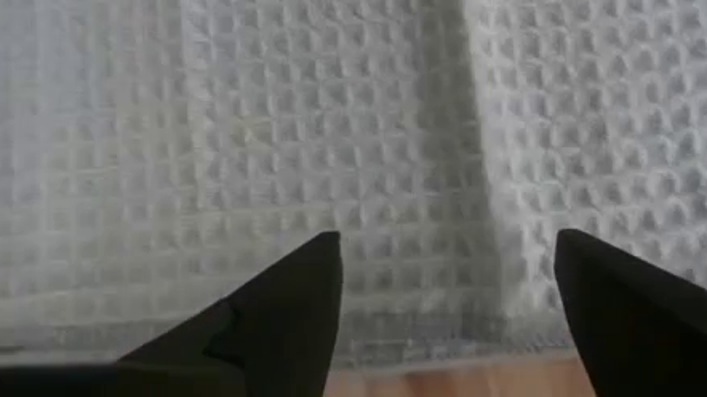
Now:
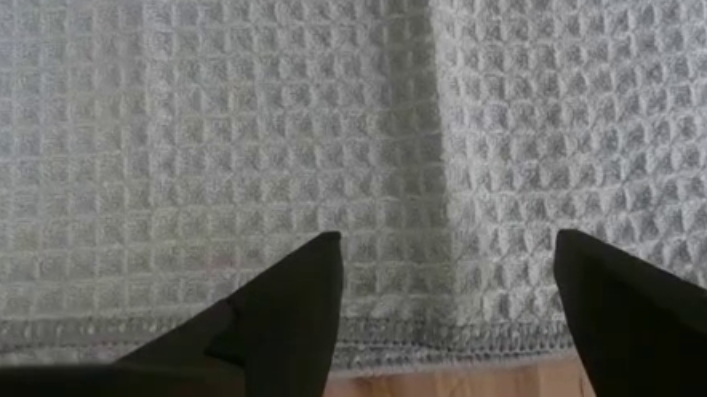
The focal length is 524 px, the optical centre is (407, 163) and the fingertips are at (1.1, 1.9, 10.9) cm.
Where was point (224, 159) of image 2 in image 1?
[267, 162]
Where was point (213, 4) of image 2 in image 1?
[248, 11]
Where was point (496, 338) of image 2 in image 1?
[545, 329]
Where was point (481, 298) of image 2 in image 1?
[528, 289]
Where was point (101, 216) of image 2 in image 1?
[155, 223]
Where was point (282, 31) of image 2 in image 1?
[316, 32]
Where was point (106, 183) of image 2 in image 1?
[157, 191]
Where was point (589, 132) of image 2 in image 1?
[631, 115]
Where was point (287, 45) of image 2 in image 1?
[321, 46]
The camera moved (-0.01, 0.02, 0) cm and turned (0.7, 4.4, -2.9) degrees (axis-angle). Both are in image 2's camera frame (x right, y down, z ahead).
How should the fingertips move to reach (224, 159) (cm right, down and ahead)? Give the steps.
In image 1: (267, 162)
Lens distortion: small
Corrected for the turn = (267, 162) rotated by (-0.7, -4.4, 2.9) degrees = (223, 160)
Shift in x = 223 - 224 = -1 px, too small to triangulate
Estimated depth ≈ 12.8 cm
Right of the camera = (x - centre x) * depth / focal length = (224 - 407) * 12.8 / 524 = -4.5 cm
Down from the camera = (y - centre y) * depth / focal length = (159 - 163) * 12.8 / 524 = -0.1 cm
From the fingertips = (right, down, depth) - fingertips = (-4.5, -0.1, 12.8) - (1.1, 1.9, 10.9) = (-5.6, -2.0, 1.9) cm
Would closing now pinch that exact spot? no
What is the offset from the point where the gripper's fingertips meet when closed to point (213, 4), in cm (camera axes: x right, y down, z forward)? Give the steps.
In image 1: (248, 11)
Lens distortion: small
Corrected for the turn = (248, 11) rotated by (-0.7, -4.4, 2.9) degrees = (212, 5)
Shift in x = 212 - 213 = -1 px, too small to triangulate
Estimated depth ≈ 13.3 cm
Right of the camera = (x - centre x) * depth / focal length = (213 - 407) * 13.3 / 524 = -4.9 cm
Down from the camera = (y - centre y) * depth / focal length = (4 - 163) * 13.3 / 524 = -4.0 cm
From the fingertips = (right, down, depth) - fingertips = (-4.9, -4.0, 13.3) - (1.1, 1.9, 10.9) = (-6.0, -5.9, 2.4) cm
Would closing now pinch that exact spot? no
